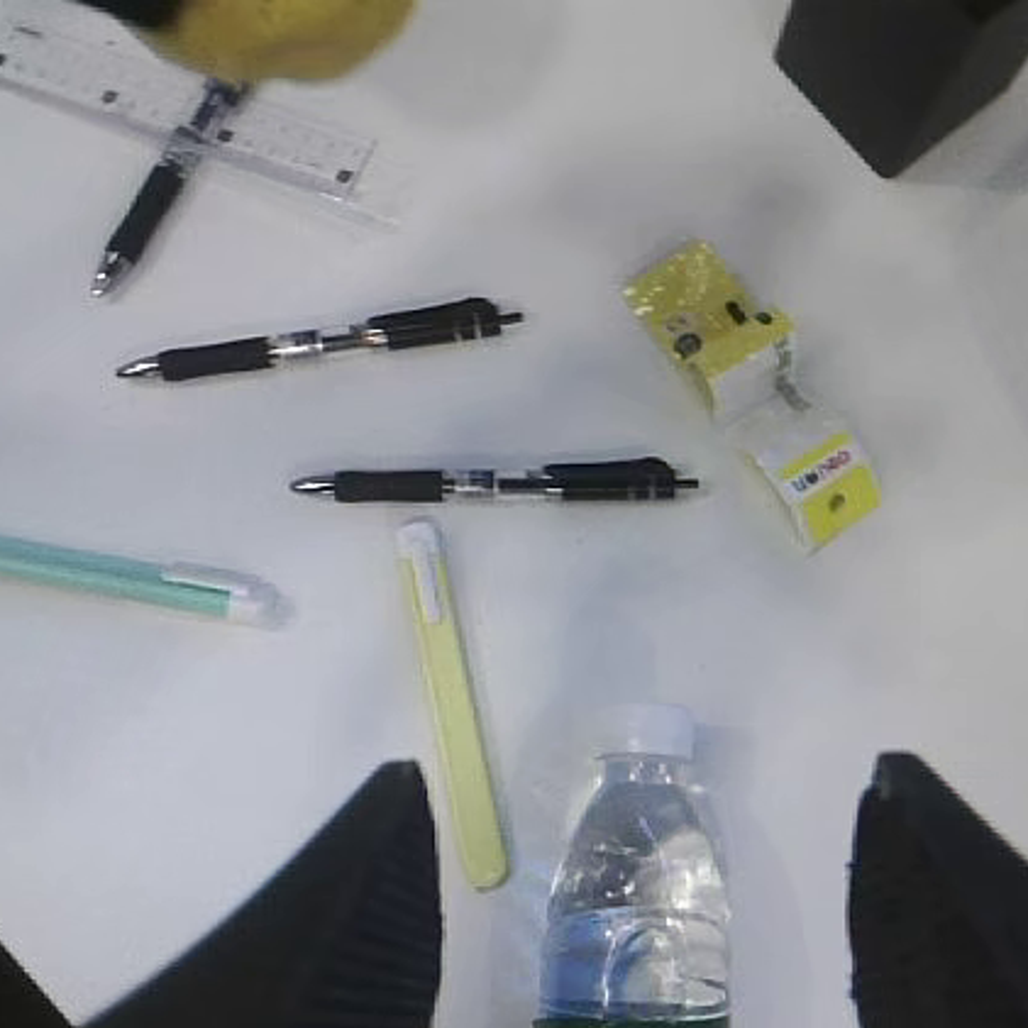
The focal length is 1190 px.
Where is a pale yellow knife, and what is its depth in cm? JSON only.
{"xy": [421, 555], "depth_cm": 42.2}
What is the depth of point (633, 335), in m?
0.47
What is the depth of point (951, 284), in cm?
48.2
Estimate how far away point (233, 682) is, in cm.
42.0
